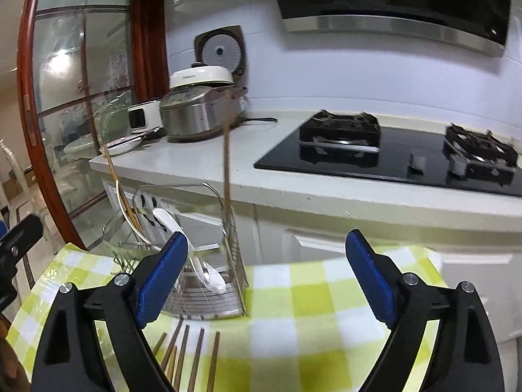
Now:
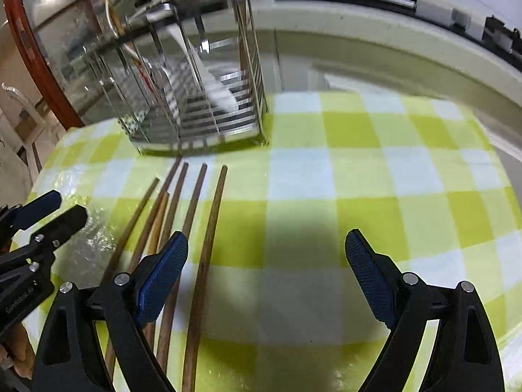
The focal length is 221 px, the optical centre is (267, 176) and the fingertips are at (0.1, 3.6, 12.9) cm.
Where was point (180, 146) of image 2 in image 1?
[183, 314]
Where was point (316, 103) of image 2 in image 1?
[286, 276]
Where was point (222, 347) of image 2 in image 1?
out of view
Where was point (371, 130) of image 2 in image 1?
[329, 298]
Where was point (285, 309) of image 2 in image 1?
out of view
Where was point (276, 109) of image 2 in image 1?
[255, 284]
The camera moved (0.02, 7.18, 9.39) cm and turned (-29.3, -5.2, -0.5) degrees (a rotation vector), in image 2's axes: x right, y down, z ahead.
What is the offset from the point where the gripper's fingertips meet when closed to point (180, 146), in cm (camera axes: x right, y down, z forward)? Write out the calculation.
Same point in image 1: (183, 314)
Lens distortion: too large to triangulate
Depth ≈ 20.6 cm
Right of the camera ≈ -8.6 cm
Down from the camera ≈ -2.9 cm
From the fingertips = (right, down, depth) − fingertips = (-8.6, -2.9, 20.6) − (0.1, 3.6, 12.9) = (-8.7, -6.5, 7.7) cm
Is that point where the fingertips would close? no
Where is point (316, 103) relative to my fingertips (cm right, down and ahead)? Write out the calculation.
Same point in image 1: (286, 276)
Lens distortion: too large to triangulate
Depth ≈ 25.6 cm
Right of the camera ≈ 5.9 cm
Down from the camera ≈ -8.9 cm
From the fingertips = (right, down, depth) − fingertips = (5.9, -8.9, 25.6) − (0.1, 3.6, 12.9) = (5.8, -12.5, 12.7) cm
Is that point where the fingertips would close? no
